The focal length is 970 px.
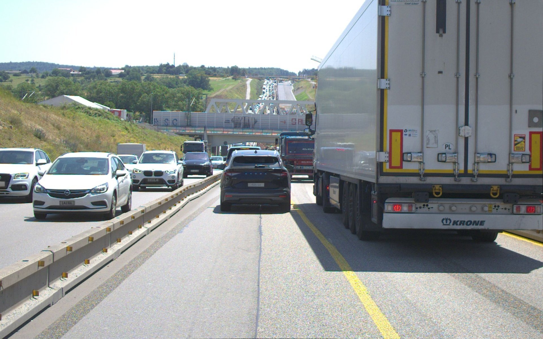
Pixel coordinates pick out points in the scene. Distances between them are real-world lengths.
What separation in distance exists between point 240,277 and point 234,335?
3723 millimetres

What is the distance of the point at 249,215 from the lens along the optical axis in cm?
2336

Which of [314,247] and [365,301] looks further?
[314,247]

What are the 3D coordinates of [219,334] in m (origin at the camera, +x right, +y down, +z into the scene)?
(-0.42, 1.40, 8.09)

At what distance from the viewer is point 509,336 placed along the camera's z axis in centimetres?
825

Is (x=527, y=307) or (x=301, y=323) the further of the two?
(x=527, y=307)

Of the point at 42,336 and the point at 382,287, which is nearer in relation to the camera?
the point at 42,336

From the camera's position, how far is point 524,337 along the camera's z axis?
26.5 ft

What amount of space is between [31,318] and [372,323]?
297 centimetres

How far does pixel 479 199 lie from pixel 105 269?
20.9 ft

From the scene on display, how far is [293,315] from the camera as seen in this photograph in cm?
899

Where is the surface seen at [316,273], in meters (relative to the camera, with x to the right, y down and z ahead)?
(0.60, 1.35, 12.31)

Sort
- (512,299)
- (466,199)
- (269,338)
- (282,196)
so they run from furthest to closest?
(282,196) > (466,199) > (512,299) > (269,338)

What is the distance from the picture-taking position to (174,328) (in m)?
8.34

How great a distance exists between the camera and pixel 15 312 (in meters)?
8.06

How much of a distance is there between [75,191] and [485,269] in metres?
11.4

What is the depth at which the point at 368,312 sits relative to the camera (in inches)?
367

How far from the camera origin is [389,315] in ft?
30.0

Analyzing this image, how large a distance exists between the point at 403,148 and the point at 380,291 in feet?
10.9

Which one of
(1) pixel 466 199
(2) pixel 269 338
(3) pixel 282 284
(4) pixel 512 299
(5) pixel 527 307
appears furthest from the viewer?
(1) pixel 466 199

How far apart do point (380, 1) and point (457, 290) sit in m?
5.47

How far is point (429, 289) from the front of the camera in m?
11.0

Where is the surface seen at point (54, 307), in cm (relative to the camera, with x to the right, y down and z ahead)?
(-203, 132, 913)
